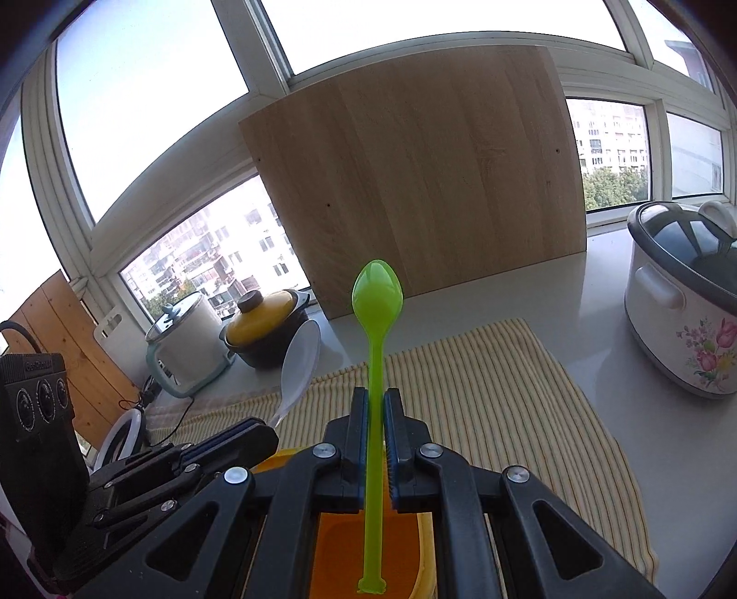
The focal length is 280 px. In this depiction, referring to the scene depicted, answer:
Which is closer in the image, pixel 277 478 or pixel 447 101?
pixel 277 478

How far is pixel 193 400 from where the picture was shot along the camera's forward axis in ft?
1.567

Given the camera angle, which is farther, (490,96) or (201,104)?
(201,104)

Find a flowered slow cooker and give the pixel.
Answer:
[682,314]

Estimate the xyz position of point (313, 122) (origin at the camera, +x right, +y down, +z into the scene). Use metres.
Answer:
(-0.088, -0.304, 0.355)

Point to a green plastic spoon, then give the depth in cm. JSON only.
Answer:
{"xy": [378, 295], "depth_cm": 13.9}

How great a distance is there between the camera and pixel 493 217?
0.428 meters

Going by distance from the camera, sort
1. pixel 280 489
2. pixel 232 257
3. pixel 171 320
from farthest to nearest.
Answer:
pixel 232 257 → pixel 171 320 → pixel 280 489

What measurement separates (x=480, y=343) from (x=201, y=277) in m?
0.650

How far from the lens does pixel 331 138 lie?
370mm

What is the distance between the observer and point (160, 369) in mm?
429

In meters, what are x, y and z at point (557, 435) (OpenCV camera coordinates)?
(0.188, 0.117, 0.221)

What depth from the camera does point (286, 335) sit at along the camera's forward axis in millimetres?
456

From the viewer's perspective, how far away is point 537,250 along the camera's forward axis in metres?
0.451

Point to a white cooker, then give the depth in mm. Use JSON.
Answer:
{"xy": [189, 341], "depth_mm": 468}

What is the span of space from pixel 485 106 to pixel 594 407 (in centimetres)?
44.8

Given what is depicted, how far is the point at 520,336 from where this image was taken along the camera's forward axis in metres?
0.336

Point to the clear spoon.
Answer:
[300,364]

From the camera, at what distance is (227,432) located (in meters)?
0.125

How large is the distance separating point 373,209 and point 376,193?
0.092ft

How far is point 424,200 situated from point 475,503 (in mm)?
440
